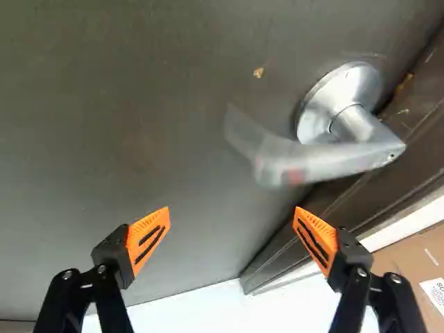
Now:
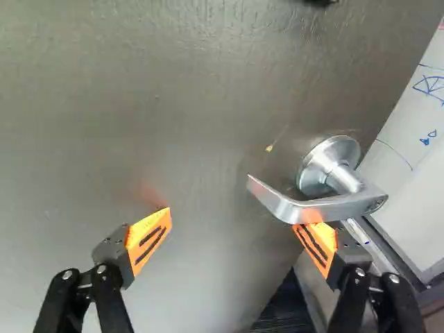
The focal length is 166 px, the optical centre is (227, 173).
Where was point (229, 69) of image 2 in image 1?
out of view
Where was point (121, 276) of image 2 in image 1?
on the gripper
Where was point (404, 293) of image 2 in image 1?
on the gripper
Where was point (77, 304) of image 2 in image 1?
on the gripper
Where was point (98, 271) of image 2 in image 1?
on the gripper
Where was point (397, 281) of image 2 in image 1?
on the gripper
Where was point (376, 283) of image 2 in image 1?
on the gripper
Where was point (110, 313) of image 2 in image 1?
on the gripper
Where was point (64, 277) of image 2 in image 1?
on the gripper
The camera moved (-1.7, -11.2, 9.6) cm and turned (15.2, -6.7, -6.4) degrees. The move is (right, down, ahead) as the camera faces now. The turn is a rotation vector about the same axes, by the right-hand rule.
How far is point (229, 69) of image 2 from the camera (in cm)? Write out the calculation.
Match in image 1: out of view, so can't triangulate
Estimated depth: about 18.7 cm
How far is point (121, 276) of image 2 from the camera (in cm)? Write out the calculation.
Match in image 1: it moves with the camera, so can't triangulate
Estimated depth: about 11.1 cm
